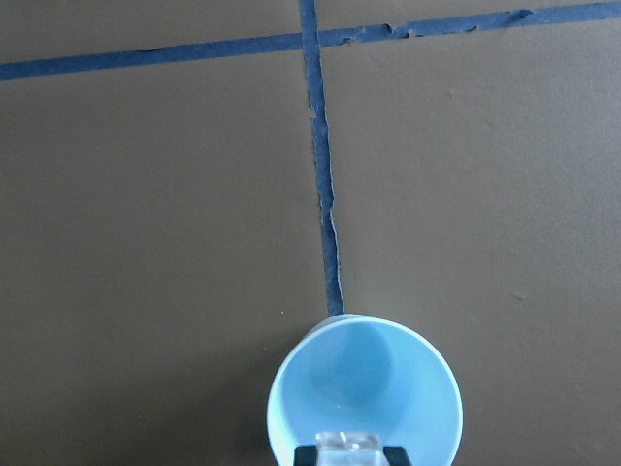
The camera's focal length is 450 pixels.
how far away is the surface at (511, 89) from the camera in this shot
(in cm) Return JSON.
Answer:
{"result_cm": 26.5}
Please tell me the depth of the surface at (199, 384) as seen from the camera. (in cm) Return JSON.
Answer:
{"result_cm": 26.1}
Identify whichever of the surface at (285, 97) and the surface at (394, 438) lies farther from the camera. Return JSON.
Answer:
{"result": "surface at (285, 97)"}
